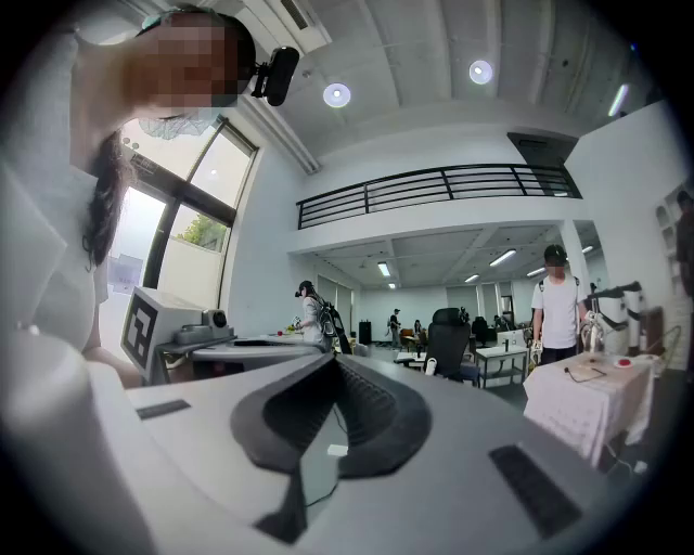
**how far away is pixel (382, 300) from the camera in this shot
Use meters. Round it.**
Pixel (382, 300) sits about 5.6 m away.

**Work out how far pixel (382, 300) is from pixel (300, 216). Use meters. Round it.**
About 3.9 m, straight-line.

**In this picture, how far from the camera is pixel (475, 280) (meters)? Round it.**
Pixel (475, 280) sits about 4.8 m away.

